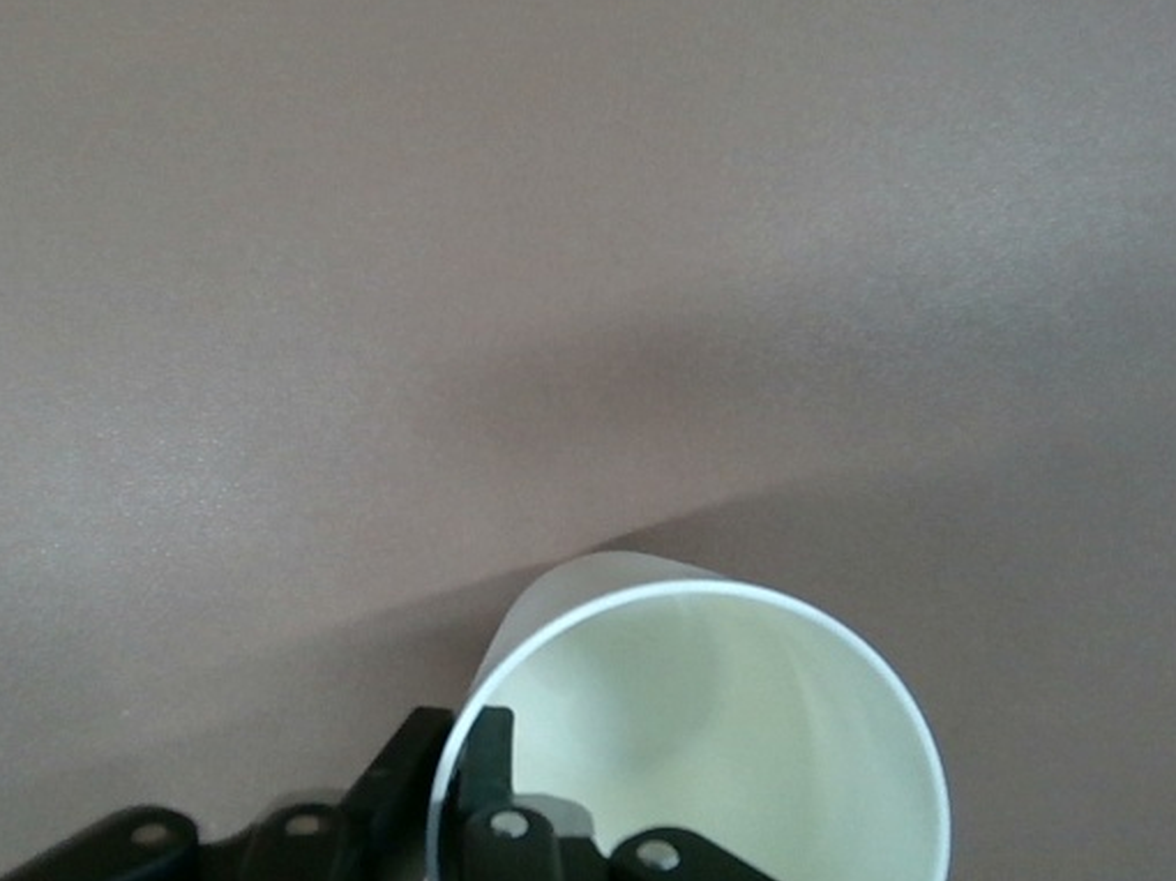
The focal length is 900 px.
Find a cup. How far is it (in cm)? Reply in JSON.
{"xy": [690, 697], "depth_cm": 21.6}
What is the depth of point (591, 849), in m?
0.120
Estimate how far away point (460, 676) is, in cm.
22.3
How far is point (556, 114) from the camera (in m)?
0.220
